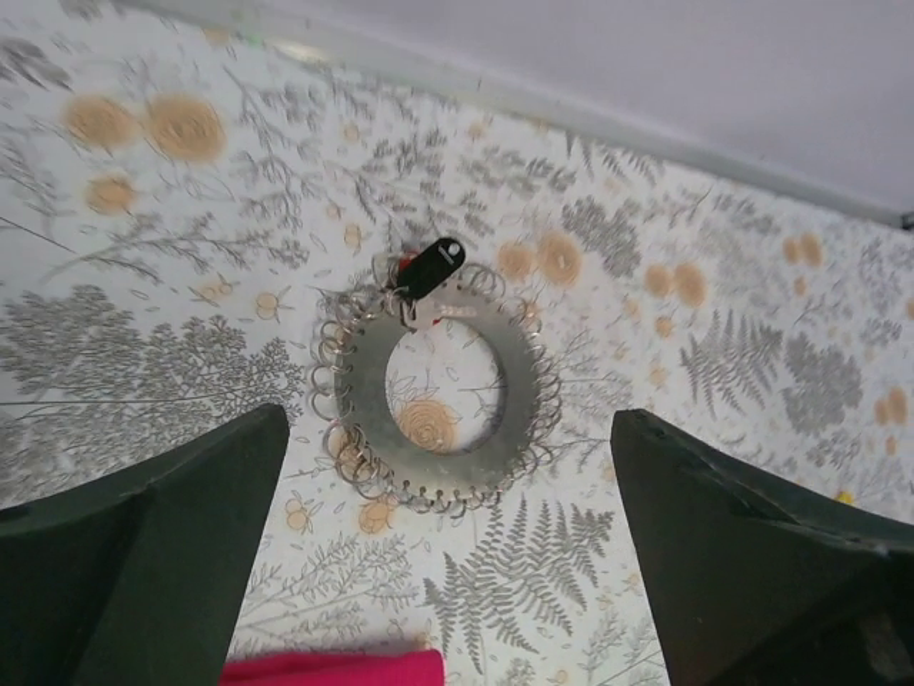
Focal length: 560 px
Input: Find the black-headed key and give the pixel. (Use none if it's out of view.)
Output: (x=432, y=267)
